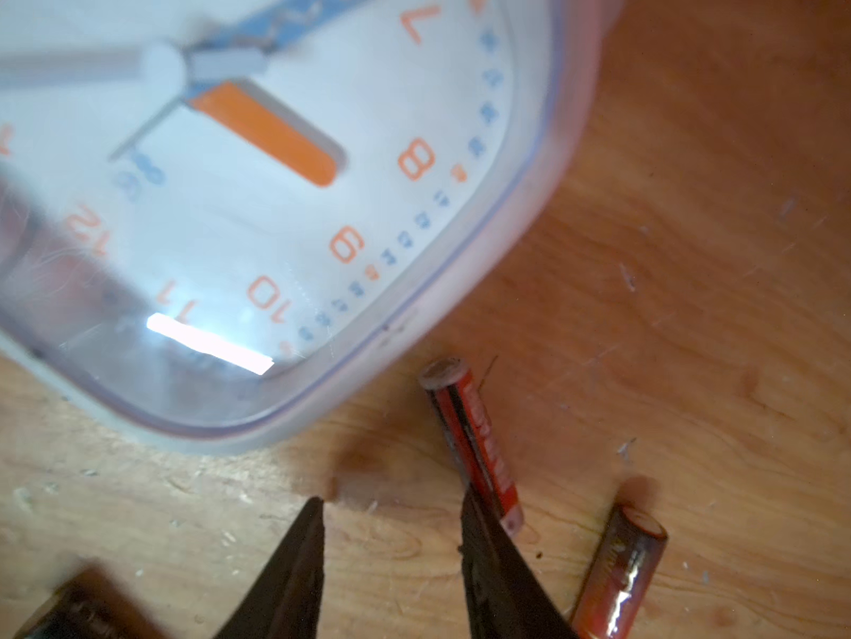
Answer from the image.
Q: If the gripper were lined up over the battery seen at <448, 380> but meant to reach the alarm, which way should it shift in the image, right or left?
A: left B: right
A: A
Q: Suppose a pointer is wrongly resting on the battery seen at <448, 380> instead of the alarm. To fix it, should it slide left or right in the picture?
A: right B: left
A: B
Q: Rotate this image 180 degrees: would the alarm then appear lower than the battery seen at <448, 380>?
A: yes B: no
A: A
